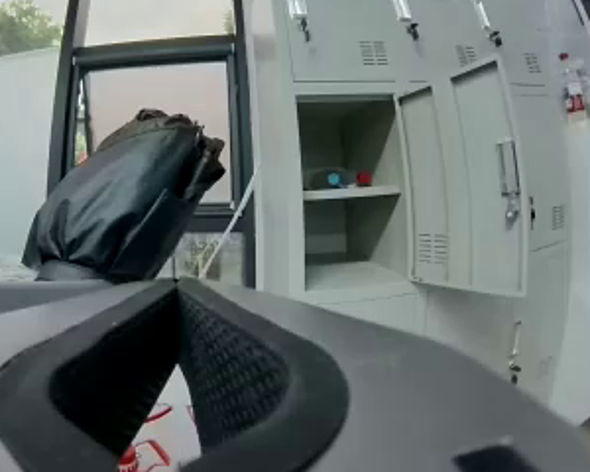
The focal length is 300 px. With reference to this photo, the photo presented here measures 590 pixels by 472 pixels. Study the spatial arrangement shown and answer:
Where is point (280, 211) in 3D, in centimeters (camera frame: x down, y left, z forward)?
(-5.7, 3.3, 73.0)

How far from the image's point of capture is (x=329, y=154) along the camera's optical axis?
1076mm

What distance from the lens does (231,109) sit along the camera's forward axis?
1268 mm

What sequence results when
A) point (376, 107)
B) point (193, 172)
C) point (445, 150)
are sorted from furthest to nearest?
1. point (376, 107)
2. point (445, 150)
3. point (193, 172)

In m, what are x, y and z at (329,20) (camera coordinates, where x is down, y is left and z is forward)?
(-0.498, -0.121, 0.621)

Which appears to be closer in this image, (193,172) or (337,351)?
(337,351)

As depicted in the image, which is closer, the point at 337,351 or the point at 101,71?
the point at 337,351

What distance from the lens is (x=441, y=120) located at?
1.983 ft

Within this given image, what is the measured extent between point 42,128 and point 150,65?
26.73 inches

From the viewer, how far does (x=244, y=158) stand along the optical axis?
1.269 meters

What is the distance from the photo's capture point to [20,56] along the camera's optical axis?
94.9 cm

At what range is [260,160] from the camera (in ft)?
3.216

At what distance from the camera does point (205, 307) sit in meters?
0.098

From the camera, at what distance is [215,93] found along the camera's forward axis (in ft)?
4.236

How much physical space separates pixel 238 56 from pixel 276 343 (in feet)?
4.700

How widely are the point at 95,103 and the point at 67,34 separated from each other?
42.6 cm

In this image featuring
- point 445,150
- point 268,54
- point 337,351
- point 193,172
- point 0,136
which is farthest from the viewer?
point 0,136

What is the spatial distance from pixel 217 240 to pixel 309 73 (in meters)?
0.866

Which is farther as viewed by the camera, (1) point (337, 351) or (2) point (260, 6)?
(2) point (260, 6)

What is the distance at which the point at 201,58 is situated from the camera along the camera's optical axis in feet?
3.965

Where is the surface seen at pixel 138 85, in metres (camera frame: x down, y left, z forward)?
(-0.726, 0.747, 1.192)

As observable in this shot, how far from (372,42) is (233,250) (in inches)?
39.30

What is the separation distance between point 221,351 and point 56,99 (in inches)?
61.42
